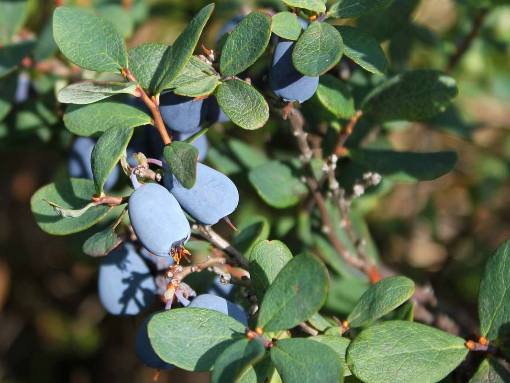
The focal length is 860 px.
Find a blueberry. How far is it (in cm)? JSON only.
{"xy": [205, 194], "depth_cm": 11.2}
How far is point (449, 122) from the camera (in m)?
0.177
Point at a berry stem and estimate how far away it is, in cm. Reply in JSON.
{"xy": [149, 105], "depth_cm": 12.0}
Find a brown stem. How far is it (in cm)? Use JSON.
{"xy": [320, 199], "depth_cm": 14.7}
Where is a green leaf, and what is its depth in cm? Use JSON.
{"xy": [406, 164], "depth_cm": 14.1}
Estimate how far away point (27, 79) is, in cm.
16.9
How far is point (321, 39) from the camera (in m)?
0.116
